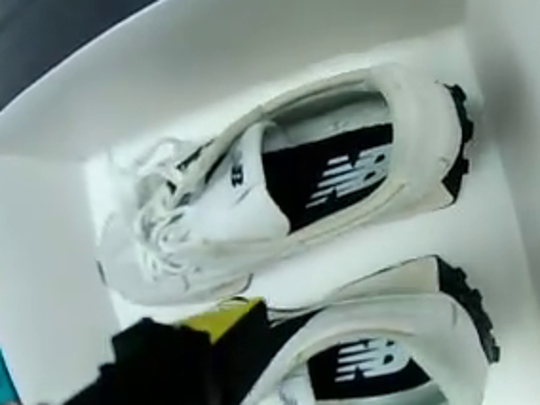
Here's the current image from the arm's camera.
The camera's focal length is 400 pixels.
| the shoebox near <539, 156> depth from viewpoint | 15.6 centimetres |
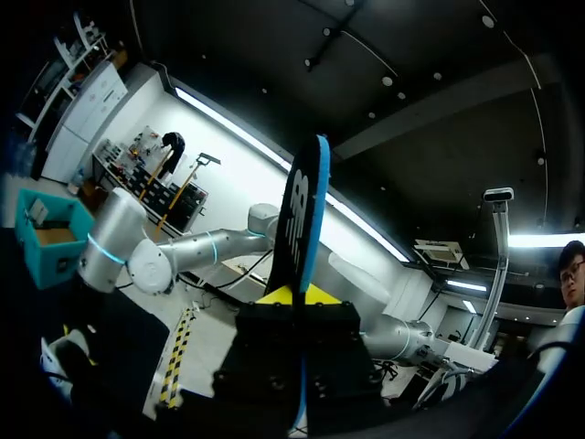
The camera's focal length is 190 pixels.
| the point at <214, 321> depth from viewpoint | 209.1 centimetres |
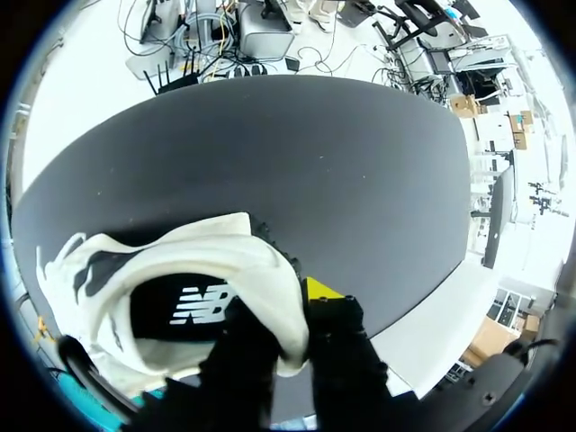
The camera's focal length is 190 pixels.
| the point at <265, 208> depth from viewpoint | 17.9 centimetres |
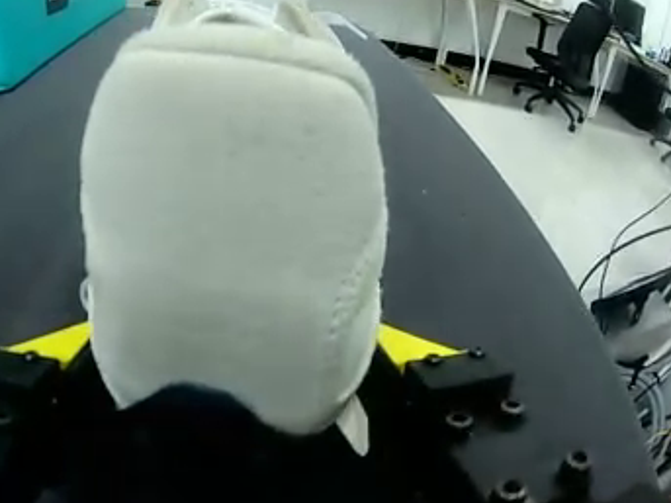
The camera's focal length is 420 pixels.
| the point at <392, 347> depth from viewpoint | 9.6 centimetres |
